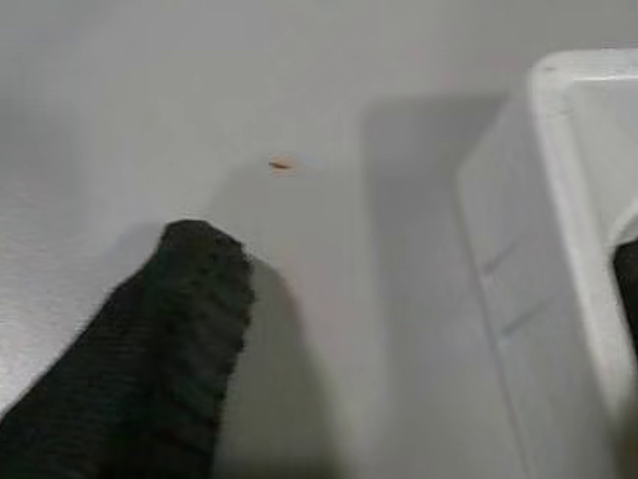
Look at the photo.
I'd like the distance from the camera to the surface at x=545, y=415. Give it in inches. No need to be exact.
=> 4 inches or so.
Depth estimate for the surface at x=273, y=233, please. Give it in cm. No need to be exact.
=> Around 11 centimeters.
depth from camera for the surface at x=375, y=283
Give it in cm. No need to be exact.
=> 10 centimeters from the camera.
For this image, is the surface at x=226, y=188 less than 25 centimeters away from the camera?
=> Yes.
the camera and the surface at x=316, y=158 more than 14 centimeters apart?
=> No.
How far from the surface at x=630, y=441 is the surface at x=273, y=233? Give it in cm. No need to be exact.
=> It comes to 6 centimeters.
